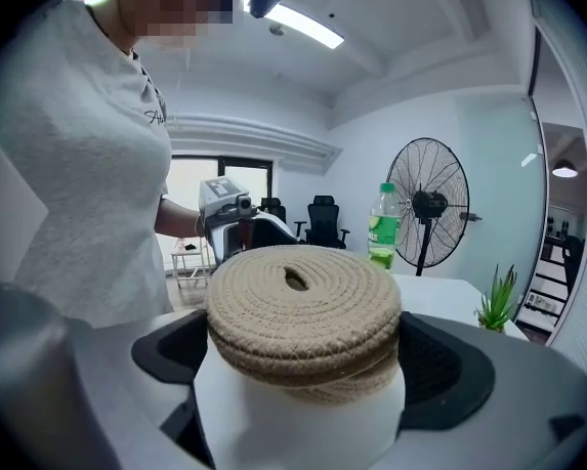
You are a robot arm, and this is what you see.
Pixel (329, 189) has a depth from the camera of 296.6cm.
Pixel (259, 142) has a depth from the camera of 234.7cm.
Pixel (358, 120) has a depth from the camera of 216.0cm.
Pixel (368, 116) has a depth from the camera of 198.1cm.
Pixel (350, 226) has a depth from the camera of 256.6cm.
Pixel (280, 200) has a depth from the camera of 273.5cm.
